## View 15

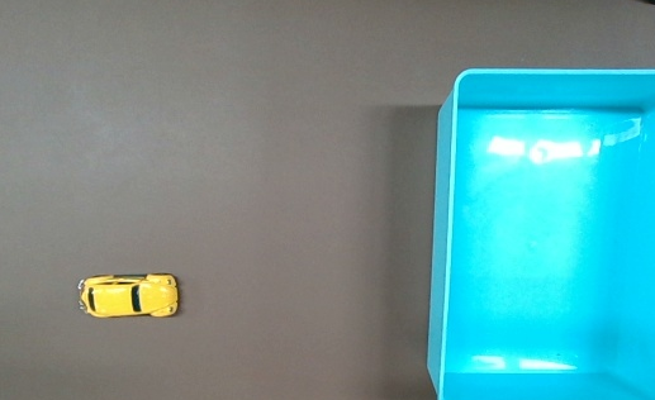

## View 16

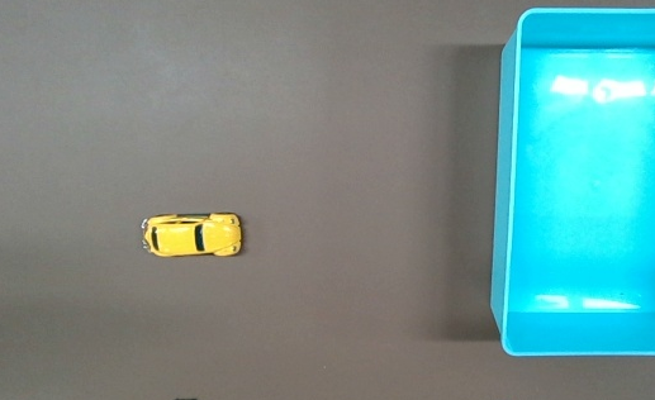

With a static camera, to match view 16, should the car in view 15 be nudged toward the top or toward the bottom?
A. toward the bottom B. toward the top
B. toward the top

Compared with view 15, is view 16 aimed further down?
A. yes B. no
A. yes

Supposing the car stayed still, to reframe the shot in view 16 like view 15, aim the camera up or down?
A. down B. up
B. up

